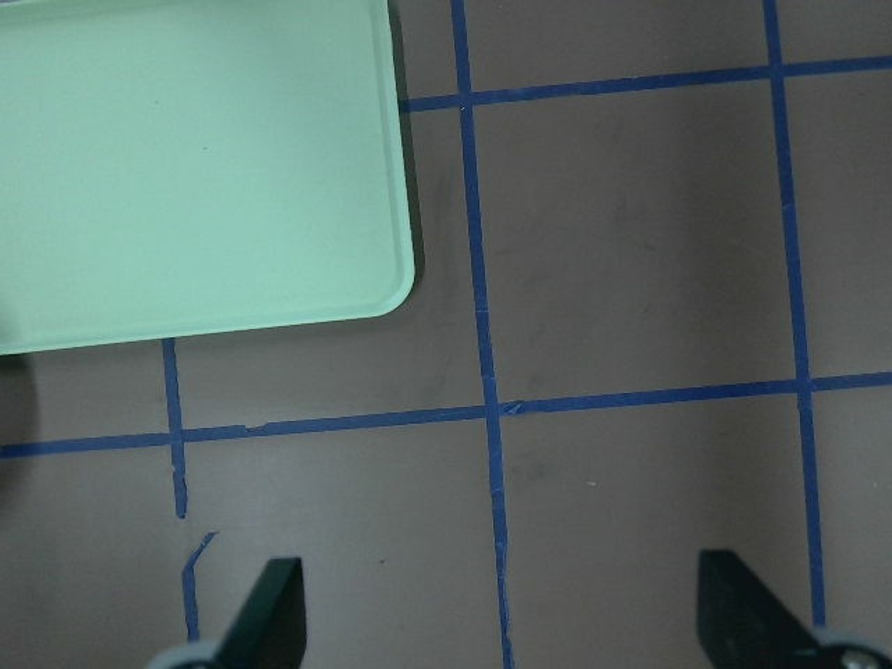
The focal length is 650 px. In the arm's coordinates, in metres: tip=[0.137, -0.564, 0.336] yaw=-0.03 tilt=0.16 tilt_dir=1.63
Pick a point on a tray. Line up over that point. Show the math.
Tray: at (202, 177)
Where the gripper would land: (476, 436)
Gap right in the image: about -0.202 m
Gap up in the image: about 0.201 m
Image right, in the arm's axes = (cos(yaw), sin(yaw)) = (cos(-0.03), sin(-0.03)) = (1.000, -0.030)
Image up, in the arm's axes = (-sin(yaw), cos(yaw)) = (0.030, 1.000)
Move = gap right * image right + gap up * image up = -0.202 * (1.000, -0.030) + 0.201 * (0.030, 1.000) = (-0.196, 0.207) m
Goal = tip + move = (0.137, -0.564) + (-0.196, 0.207) = (-0.059, -0.357) m
Distance to move = sqrt((-0.196)^2 + 0.207^2) = 0.285 m
Lined up to begin with (within 0.02 m)? 0.285 >= 0.02, so no
